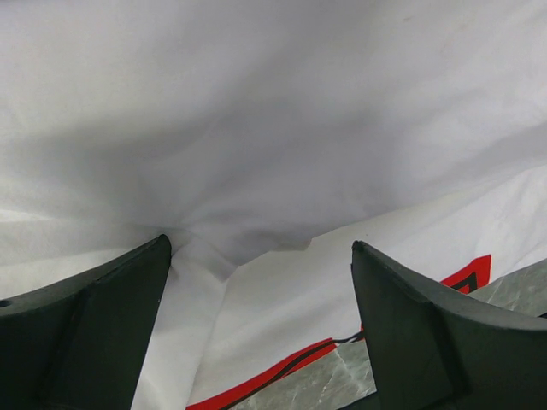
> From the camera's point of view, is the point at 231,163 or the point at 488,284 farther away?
The point at 488,284 is further away.
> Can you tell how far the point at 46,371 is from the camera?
Maybe 7.1 cm.
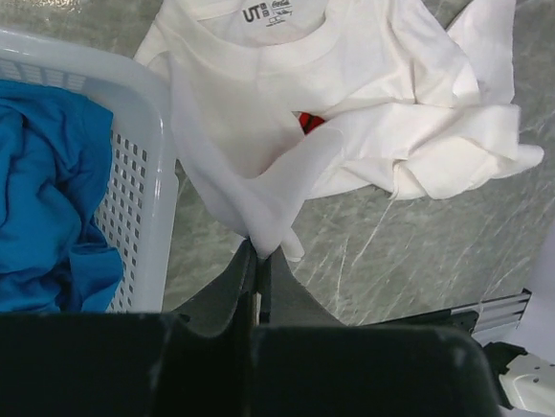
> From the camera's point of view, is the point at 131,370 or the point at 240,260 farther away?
The point at 240,260 is further away.
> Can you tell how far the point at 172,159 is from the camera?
Maybe 22.4 cm.
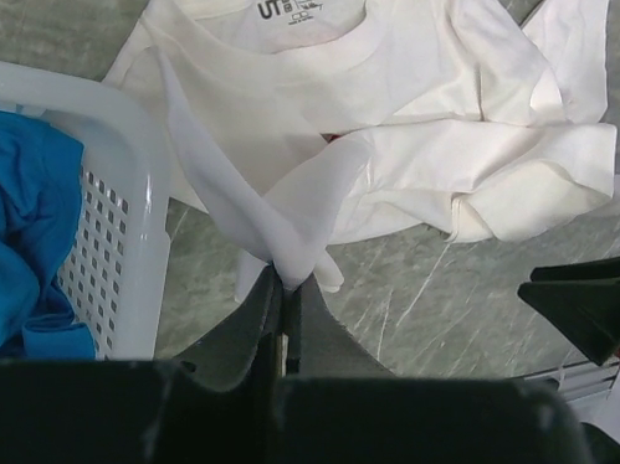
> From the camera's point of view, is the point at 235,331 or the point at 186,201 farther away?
The point at 186,201 is further away.
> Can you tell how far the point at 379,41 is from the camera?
Maybe 34.7 cm.
